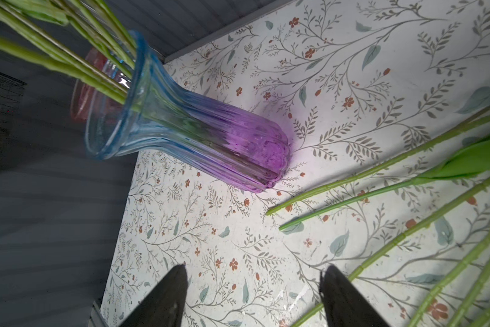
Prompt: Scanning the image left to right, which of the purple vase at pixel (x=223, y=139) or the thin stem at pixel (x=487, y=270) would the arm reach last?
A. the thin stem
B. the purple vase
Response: A.

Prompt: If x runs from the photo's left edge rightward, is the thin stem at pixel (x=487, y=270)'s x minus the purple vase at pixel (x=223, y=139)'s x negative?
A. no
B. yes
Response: A.

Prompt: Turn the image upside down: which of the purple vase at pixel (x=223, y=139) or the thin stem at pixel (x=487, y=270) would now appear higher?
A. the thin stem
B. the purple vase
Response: A.

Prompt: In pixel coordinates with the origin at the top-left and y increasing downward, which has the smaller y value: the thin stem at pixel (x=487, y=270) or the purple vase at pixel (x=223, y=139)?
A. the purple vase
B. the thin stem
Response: A.

